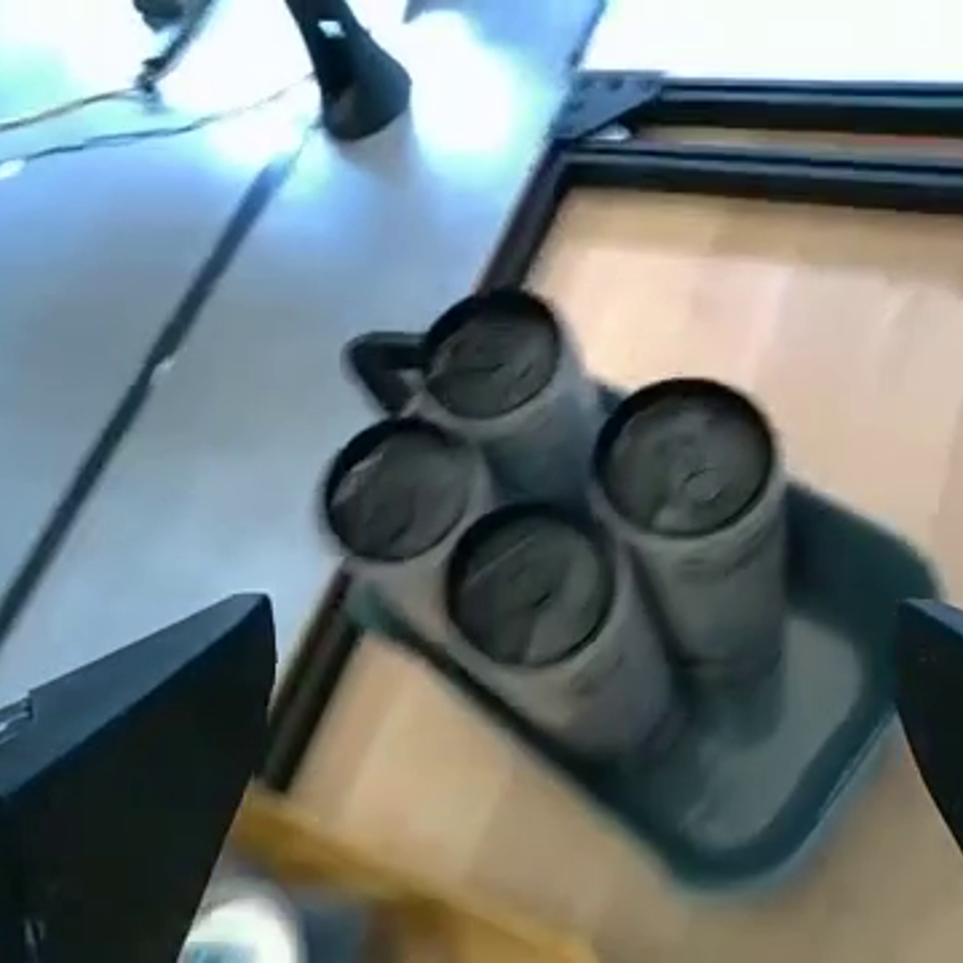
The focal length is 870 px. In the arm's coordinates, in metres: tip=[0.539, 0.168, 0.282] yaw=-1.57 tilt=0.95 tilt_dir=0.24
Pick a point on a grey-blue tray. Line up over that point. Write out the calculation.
Grey-blue tray: pixel (787, 777)
Spot straight below the gripper: (729, 904)
Gap right in the picture ~ 0.030 m
Gap up in the picture ~ 0.046 m
Picture right, in the arm's axes = (cos(yaw), sin(yaw)) = (cos(-1.57), sin(-1.57)) = (0.001, -1.000)
Picture up, in the arm's axes = (-sin(yaw), cos(yaw)) = (1.000, 0.001)
Move = gap right * picture right + gap up * picture up = 0.030 * (0.001, -1.000) + 0.046 * (1.000, 0.001) = (0.046, -0.030) m
Target = tip + move = (0.539, 0.168) + (0.046, -0.030) = (0.585, 0.138) m
Distance to move = sqrt(0.046**2 + (-0.030)**2) = 0.055 m
Lined up before the move (within 0.02 m)? 0.055 >= 0.02, so no
